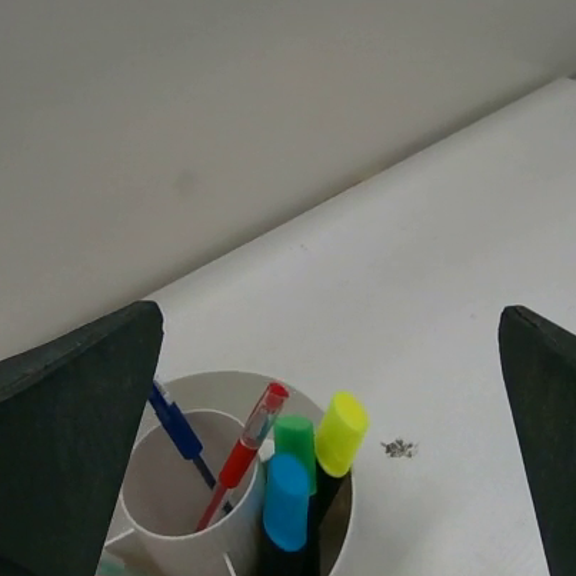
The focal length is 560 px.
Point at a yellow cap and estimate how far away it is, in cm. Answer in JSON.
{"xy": [342, 429], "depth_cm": 25.8}
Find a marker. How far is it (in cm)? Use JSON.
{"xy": [285, 522], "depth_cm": 23.7}
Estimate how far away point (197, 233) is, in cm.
51.3
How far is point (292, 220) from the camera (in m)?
0.580
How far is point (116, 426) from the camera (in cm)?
12.3
